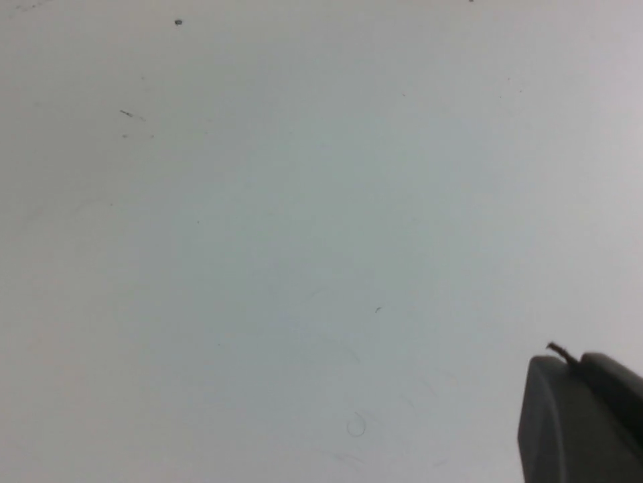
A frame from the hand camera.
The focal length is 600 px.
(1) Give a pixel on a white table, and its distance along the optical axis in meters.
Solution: <238, 235>, 0.344 m
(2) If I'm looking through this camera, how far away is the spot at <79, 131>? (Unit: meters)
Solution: about 0.341 m
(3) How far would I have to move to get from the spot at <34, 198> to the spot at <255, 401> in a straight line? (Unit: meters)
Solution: about 0.163 m
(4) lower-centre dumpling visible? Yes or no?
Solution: no
